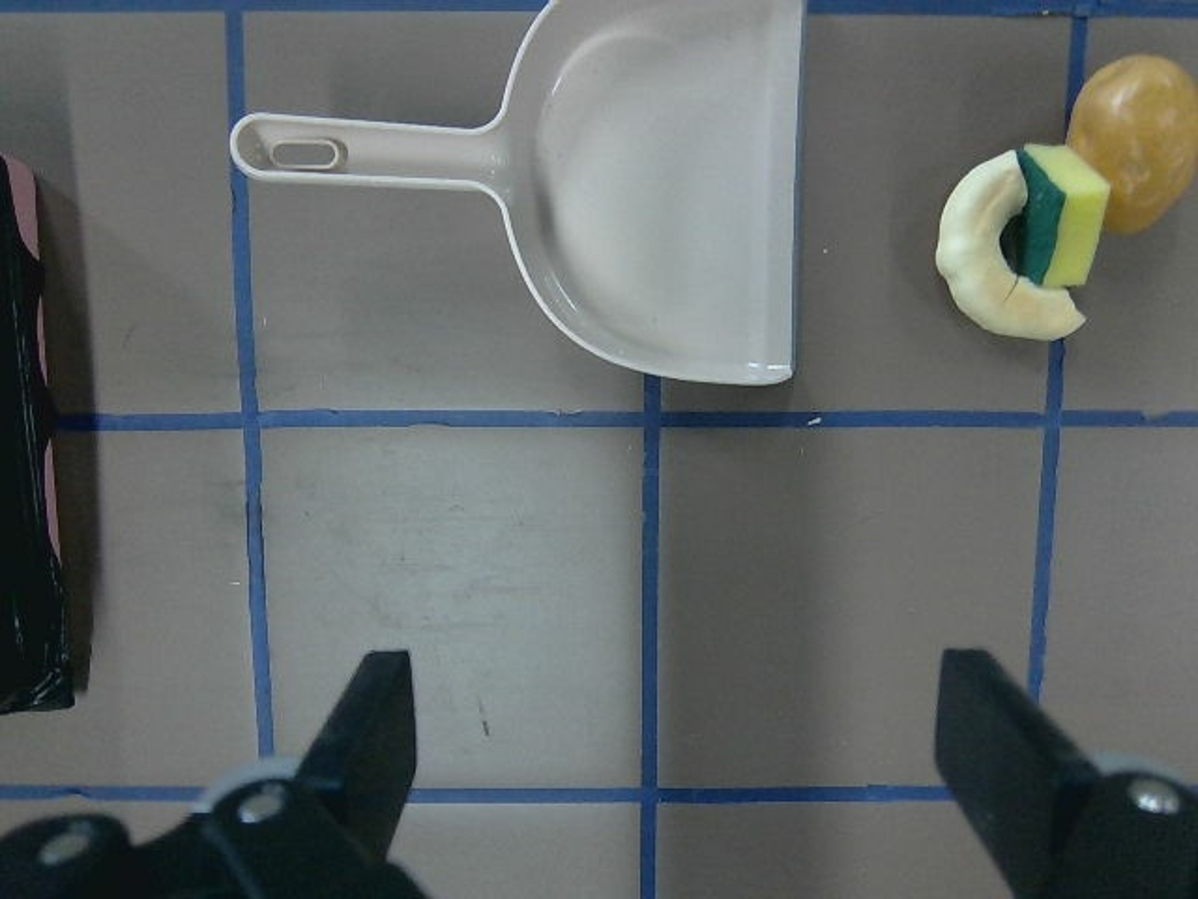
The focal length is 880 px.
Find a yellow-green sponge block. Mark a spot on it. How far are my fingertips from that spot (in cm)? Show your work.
Where the fingertips would meet: pixel (677, 659), depth ≈ 15.9 cm
Yellow-green sponge block: pixel (1067, 191), depth ≈ 44.8 cm
Ahead = object depth − fingertip depth = 44.8 − 15.9 = 28.9 cm
Right of the fingertips ≈ 22.1 cm
Down from the fingertips ≈ -16.9 cm
Straight-line distance = √(ahead² + right² + down²) = √(28.9² + 22.1² + (-16.9)²) = 40.1 cm
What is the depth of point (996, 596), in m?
0.53
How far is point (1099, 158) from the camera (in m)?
0.46
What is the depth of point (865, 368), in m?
0.52
